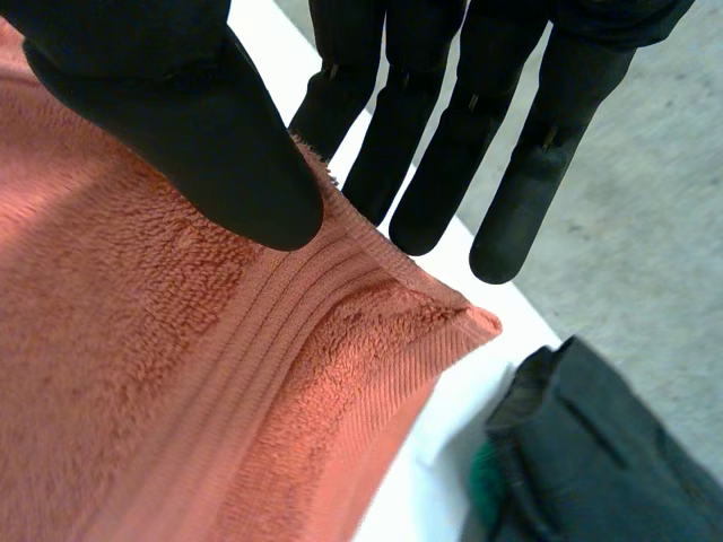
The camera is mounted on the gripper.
Of the point at (x=404, y=85) and the point at (x=678, y=507), the lower depth value goes to the point at (x=404, y=85).
Of the point at (x=635, y=88) and the point at (x=593, y=438), the lower depth value goes to the point at (x=593, y=438).
Of the point at (x=296, y=85) and the point at (x=497, y=381), the lower depth value goes to the point at (x=497, y=381).
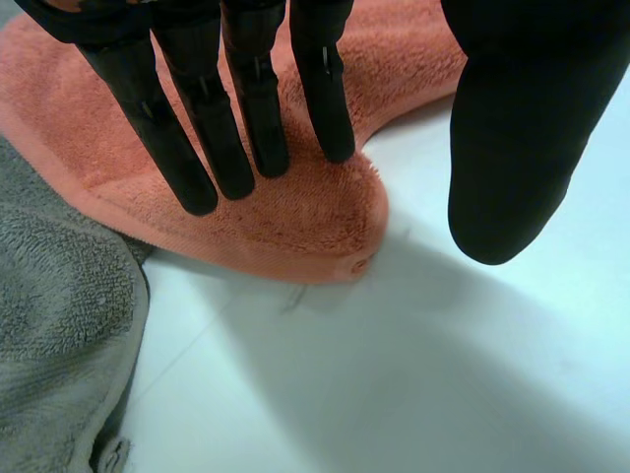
Of the point at (x=199, y=367) and the point at (x=178, y=308), the lower depth value goes to the point at (x=199, y=367).
Of the point at (x=424, y=259) and the point at (x=458, y=394), the lower depth value goes to the point at (x=458, y=394).
Of the point at (x=7, y=165) and the point at (x=259, y=307), the lower depth value goes to the point at (x=259, y=307).
